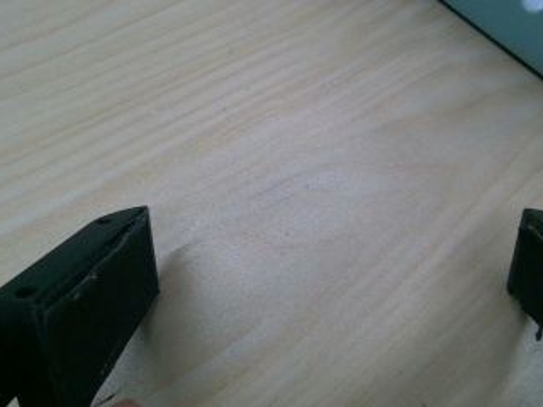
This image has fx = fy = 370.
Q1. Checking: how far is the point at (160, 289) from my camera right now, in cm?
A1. 12.7 cm

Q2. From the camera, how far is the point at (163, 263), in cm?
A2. 13.1 cm

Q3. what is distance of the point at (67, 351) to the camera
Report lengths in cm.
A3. 6.4 cm

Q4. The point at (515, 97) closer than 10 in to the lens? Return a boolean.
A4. true

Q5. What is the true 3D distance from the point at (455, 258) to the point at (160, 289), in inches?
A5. 4.1 in

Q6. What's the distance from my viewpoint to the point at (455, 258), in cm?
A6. 12.9 cm

